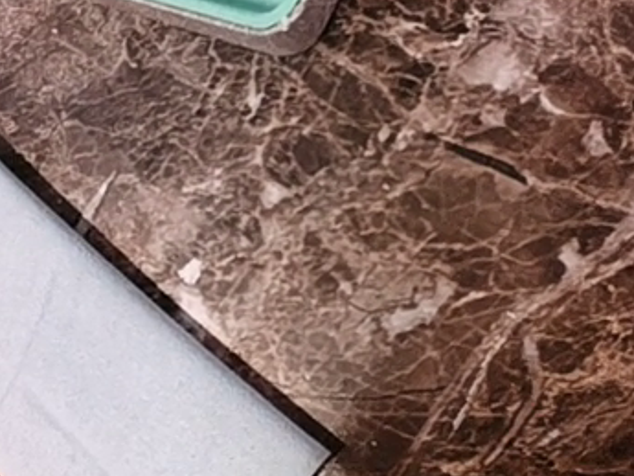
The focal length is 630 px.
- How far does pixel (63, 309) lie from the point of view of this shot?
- about 14.3 cm
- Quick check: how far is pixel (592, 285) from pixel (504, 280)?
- about 1.7 cm
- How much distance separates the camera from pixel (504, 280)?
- about 11.4 cm
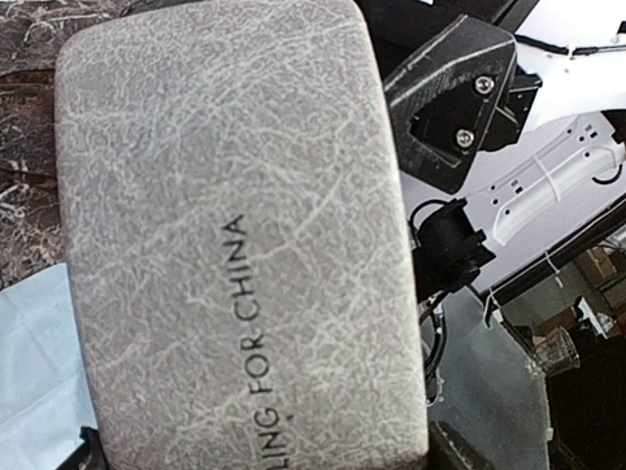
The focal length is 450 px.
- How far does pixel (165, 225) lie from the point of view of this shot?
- about 7.3 cm
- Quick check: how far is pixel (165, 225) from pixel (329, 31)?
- about 4.6 cm
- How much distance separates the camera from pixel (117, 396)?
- about 7.4 cm
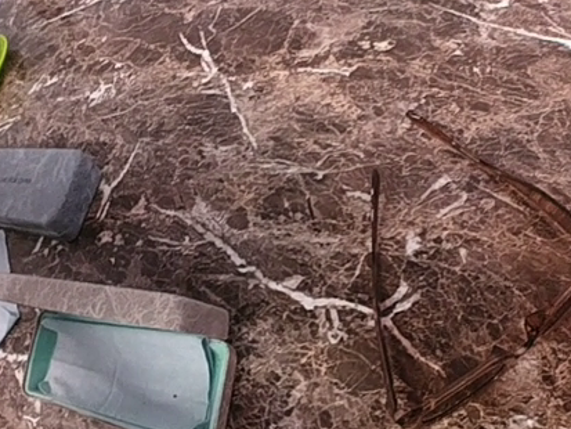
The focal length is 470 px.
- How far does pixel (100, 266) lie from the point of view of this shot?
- about 33.4 cm
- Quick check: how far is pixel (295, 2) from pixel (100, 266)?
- about 27.6 cm
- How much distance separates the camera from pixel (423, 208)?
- about 28.0 cm
